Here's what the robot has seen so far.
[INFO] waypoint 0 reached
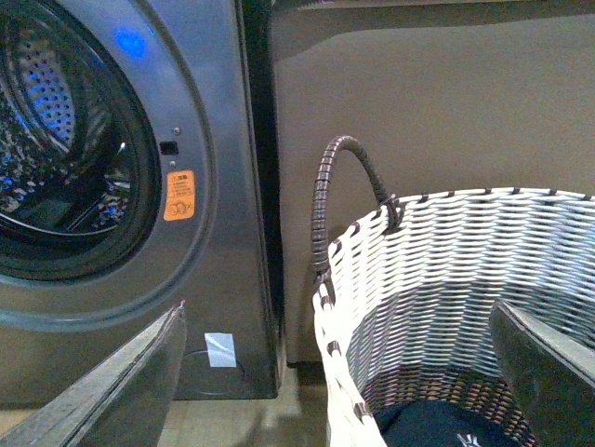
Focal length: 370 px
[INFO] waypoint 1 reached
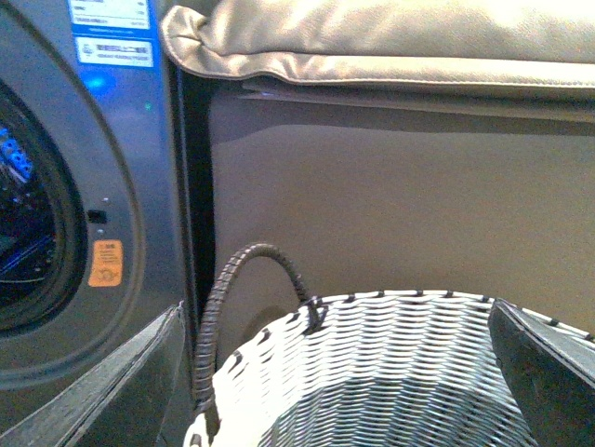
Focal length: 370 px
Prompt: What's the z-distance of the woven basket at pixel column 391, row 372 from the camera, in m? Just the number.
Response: 0.429

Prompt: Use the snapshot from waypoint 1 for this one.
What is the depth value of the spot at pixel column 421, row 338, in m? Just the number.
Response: 0.411

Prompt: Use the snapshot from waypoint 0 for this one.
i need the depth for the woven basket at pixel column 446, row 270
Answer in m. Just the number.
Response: 0.439

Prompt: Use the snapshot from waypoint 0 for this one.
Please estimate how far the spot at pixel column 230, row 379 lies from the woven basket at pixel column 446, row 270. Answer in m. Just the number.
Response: 0.384

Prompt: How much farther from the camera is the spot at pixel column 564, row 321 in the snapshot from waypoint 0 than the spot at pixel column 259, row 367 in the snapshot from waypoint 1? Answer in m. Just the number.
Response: 0.136

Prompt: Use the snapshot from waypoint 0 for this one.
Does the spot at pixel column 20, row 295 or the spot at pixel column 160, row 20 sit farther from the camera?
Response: spot at pixel column 20, row 295

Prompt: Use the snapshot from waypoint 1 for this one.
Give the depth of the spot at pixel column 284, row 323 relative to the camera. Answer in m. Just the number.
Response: 0.316

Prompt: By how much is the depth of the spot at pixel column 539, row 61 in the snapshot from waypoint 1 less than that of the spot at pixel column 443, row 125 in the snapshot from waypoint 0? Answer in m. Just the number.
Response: 0.081

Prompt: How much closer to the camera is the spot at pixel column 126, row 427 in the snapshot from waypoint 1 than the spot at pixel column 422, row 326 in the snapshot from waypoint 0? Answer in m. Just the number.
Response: 0.408

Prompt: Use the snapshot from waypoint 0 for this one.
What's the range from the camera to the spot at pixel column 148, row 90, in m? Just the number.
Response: 0.370

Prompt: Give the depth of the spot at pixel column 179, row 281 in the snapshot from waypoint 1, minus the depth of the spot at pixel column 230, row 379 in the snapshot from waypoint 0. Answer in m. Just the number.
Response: -0.181

